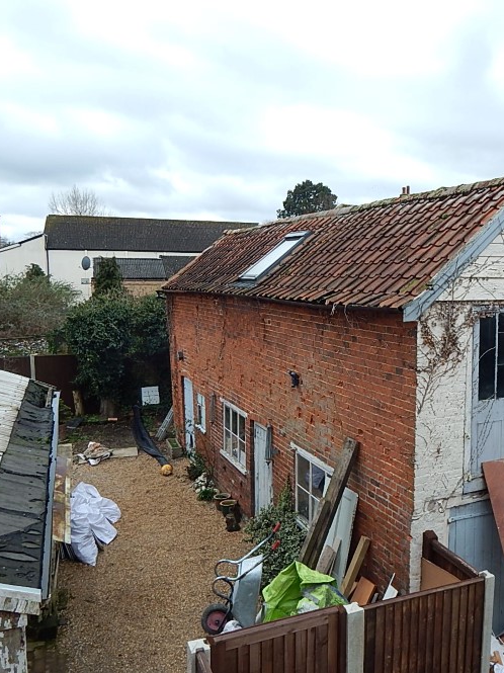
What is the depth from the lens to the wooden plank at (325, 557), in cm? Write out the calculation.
Edges: (330, 545), (321, 573)
Actual size parallel to the image plane ≈ 37.5 cm
Size in the image = sqrt((330 - 321)^2 + (573 - 545)^2) = 29 px
Focal length ≈ 570 px
Depth = focal length * actual size / size in the image = 570 * 37.5 / 29 = 737.1 cm
